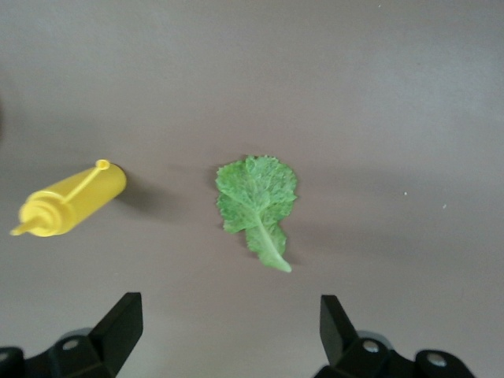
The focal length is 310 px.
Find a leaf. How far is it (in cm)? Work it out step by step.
Pixel: (256, 187)
Edges: (251, 250), (258, 157)
Span in pixels = sqrt((258 - 251)^2 + (250 - 157)^2) = 93 px
True span: about 13.5 cm
Distance = focal length * true span / span in pixels = 310 * 13.5 / 93 = 45.0 cm
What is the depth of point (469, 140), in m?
0.42
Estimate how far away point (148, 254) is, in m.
0.47
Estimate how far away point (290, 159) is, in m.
0.42
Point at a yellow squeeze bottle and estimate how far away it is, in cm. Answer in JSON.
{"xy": [55, 209], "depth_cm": 28.6}
